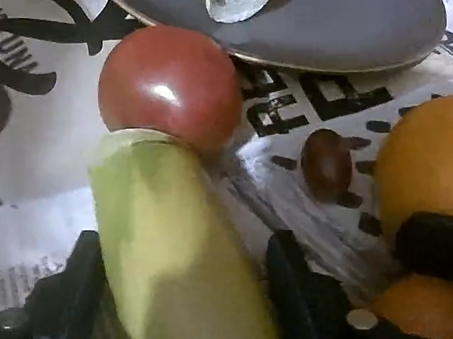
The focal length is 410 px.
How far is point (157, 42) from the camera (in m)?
0.124
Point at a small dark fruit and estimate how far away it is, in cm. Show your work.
Pixel: (324, 160)
Edge pixels: (322, 129), (332, 204)
Size in the image = √((332 − 322)² + (204 − 129)²) = 76 px
Real size ≈ 2.6 cm
Depth = focal length × real size ÷ size in the image = 410 × 2.6 ÷ 76 = 14.0 cm
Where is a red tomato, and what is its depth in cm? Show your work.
Pixel: (170, 86)
Edge pixels: (103, 68), (241, 105)
Size in the image = √((241 − 103)² + (105 − 68)²) = 143 px
Real size ≈ 4.5 cm
Depth = focal length × real size ÷ size in the image = 410 × 4.5 ÷ 143 = 12.9 cm
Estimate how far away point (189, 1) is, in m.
0.190
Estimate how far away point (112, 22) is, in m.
0.186
